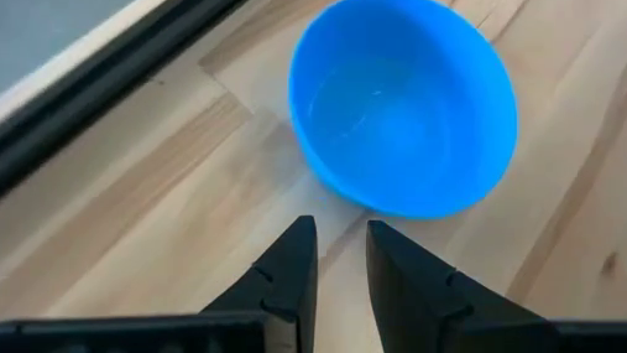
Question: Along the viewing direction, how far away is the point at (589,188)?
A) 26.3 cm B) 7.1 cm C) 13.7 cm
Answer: A

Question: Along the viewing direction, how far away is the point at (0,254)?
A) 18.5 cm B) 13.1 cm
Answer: A

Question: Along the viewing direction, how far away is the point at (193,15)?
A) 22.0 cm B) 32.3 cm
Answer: A

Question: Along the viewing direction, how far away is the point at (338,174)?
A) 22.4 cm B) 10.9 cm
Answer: A

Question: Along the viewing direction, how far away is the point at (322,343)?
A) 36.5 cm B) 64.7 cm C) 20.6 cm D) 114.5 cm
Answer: C

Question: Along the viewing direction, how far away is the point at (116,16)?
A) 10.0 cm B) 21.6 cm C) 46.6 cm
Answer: B

